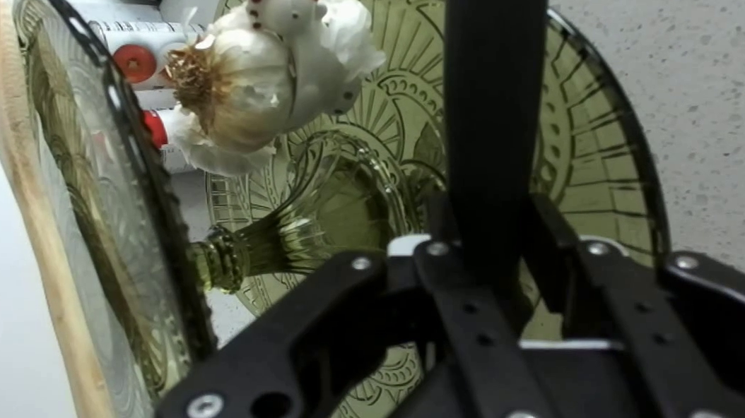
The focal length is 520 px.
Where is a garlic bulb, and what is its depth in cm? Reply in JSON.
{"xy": [245, 84], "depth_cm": 19.7}
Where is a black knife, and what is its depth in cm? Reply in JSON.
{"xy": [495, 63], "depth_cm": 13.6}
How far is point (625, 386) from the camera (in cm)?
8.6
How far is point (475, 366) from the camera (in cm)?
8.1
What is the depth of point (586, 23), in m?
0.277
